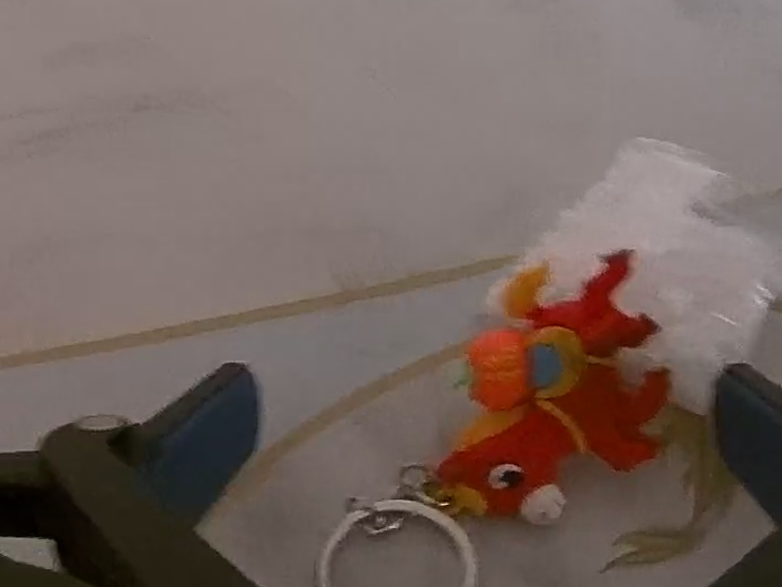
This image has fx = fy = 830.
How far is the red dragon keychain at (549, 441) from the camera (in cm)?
15.3
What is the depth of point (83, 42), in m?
0.27
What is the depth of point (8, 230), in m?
0.20
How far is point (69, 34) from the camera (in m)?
0.27
